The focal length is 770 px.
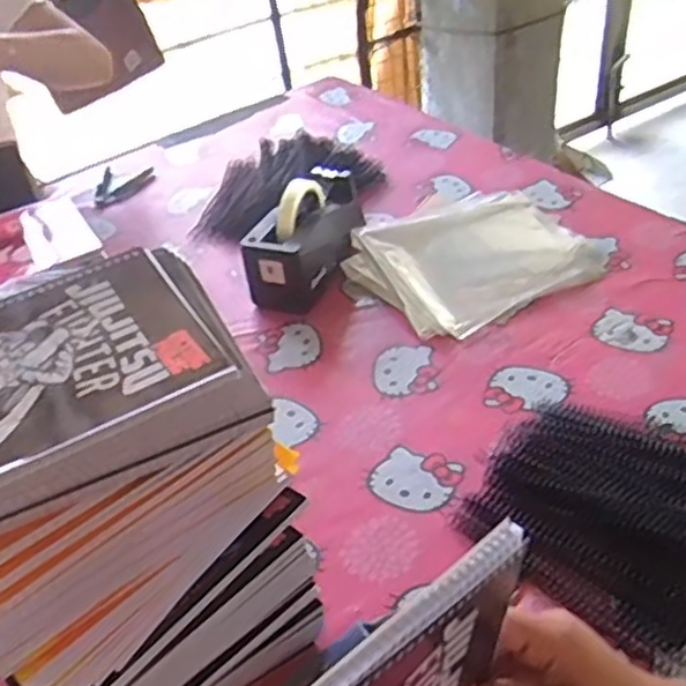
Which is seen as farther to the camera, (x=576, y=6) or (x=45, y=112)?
(x=576, y=6)

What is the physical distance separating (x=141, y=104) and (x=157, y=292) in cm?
155.9

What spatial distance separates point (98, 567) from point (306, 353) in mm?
446

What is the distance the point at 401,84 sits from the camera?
2483 millimetres

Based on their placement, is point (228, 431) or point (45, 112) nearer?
point (228, 431)

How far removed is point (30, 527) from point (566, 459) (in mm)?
448

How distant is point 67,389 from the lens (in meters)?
0.431

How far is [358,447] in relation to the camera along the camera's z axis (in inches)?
29.93

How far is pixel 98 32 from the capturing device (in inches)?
69.71

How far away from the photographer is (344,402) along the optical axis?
81.5 centimetres

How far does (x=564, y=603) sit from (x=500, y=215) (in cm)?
55.7

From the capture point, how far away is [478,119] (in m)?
2.428

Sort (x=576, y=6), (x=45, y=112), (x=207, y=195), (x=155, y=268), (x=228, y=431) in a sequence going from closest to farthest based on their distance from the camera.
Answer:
(x=228, y=431)
(x=155, y=268)
(x=207, y=195)
(x=45, y=112)
(x=576, y=6)

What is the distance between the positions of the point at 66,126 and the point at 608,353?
142.4cm

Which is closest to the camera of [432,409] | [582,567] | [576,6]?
[582,567]

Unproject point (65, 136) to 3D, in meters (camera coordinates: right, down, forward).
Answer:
(-0.639, -0.476, 1.805)

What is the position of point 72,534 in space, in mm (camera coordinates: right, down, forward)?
(-152, 107, 441)

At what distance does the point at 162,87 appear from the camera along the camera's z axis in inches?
75.15

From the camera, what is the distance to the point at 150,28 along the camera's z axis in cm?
182.0

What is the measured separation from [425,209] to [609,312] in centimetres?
35.3

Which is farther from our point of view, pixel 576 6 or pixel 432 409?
pixel 576 6

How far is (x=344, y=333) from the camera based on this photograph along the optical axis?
90.8 centimetres

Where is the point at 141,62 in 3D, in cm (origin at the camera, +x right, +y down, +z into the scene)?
(-47.1, -65.6, 182.5)
